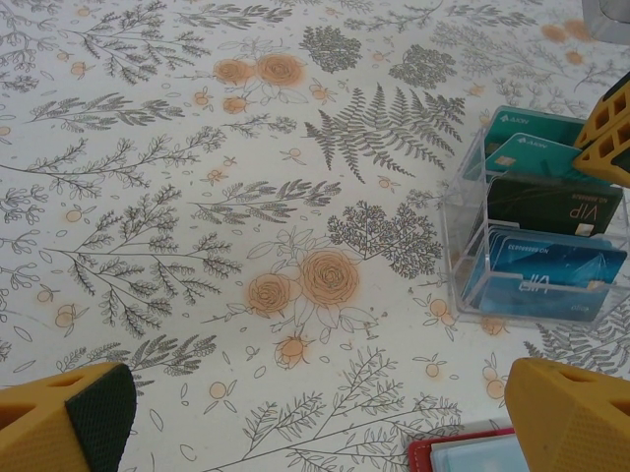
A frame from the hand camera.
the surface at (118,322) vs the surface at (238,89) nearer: the surface at (118,322)
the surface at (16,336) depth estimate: 21.9 cm
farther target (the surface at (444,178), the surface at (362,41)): the surface at (362,41)
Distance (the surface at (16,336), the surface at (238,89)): 23.4 cm
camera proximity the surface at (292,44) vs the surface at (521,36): the surface at (292,44)
